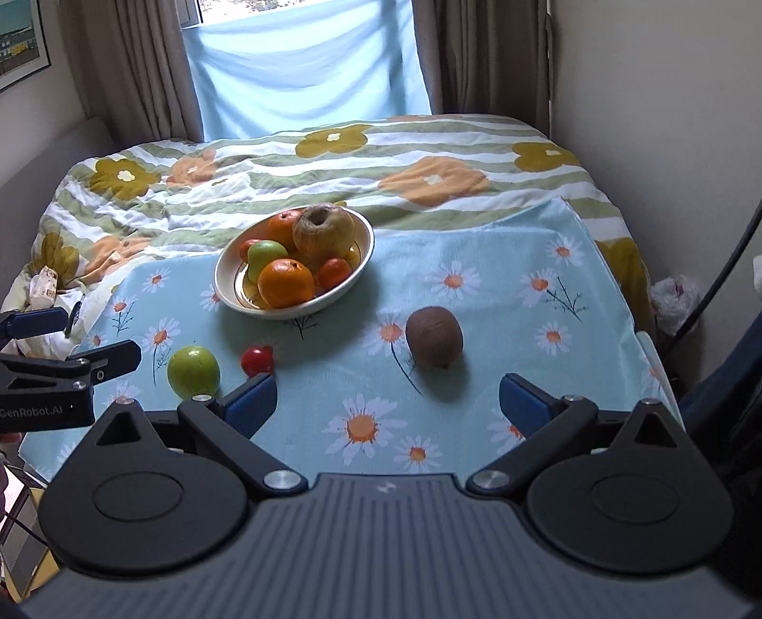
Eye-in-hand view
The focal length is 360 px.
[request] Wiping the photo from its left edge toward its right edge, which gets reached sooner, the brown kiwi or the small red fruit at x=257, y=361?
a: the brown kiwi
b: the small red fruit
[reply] b
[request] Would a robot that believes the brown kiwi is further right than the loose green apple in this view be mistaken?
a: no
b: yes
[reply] a
